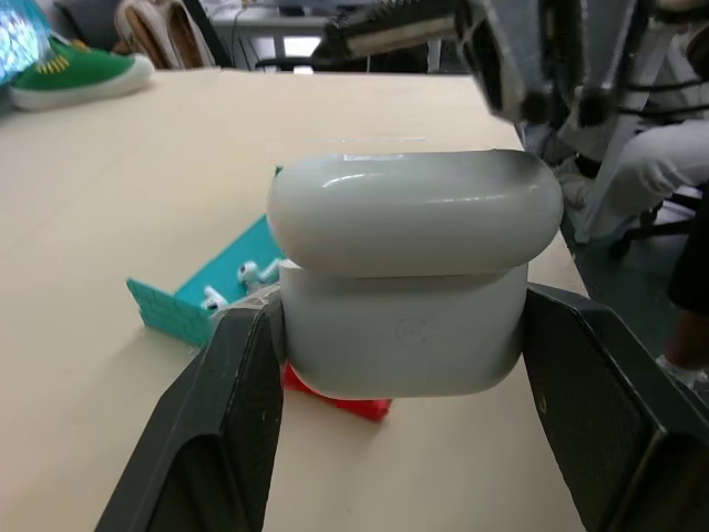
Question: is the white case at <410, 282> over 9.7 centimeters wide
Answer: No

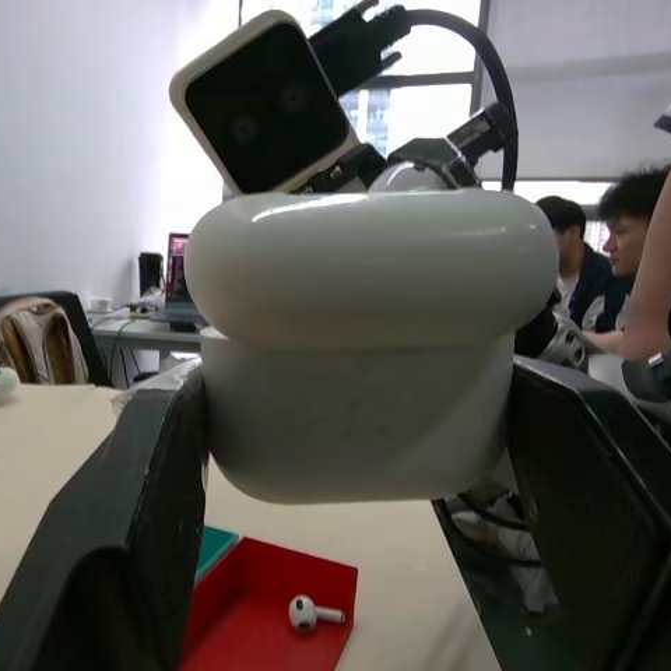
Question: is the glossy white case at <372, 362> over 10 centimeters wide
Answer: No

